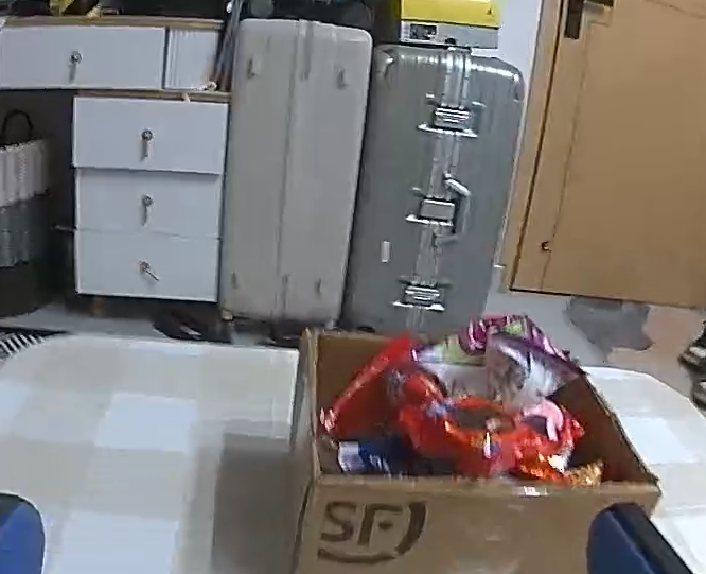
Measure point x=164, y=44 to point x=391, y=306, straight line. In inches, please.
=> 35.9 in
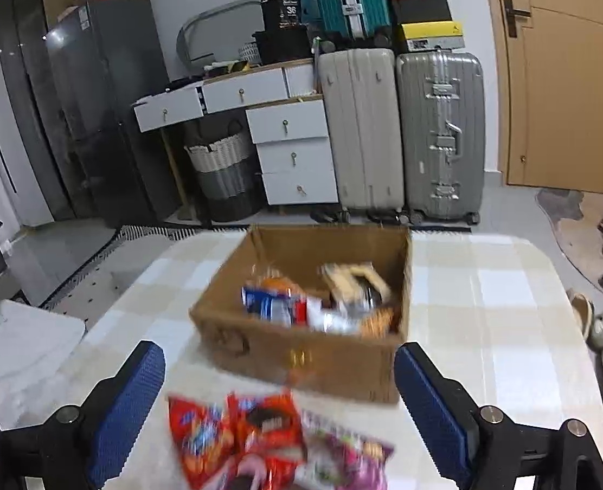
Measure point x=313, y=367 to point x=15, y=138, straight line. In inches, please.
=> 122.8 in
